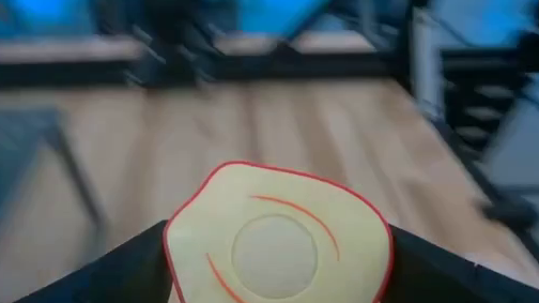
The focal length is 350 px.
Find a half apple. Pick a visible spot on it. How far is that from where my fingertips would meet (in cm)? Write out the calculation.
Where the fingertips would meet: at (277, 235), depth: about 11.0 cm
Half apple: at (277, 259), depth: about 8.7 cm
Ahead = object depth - fingertip depth = 8.7 - 11.0 = -2.3 cm
Right of the fingertips: about -0.2 cm
Down from the fingertips: about 0.2 cm
Straight-line distance = sqrt(ahead^2 + right^2 + down^2) = sqrt((-2.3)^2 + (-0.2)^2 + 0.2^2) = 2.3 cm
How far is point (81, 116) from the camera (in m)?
0.485
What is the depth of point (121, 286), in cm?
6.5
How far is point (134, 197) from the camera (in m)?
0.373
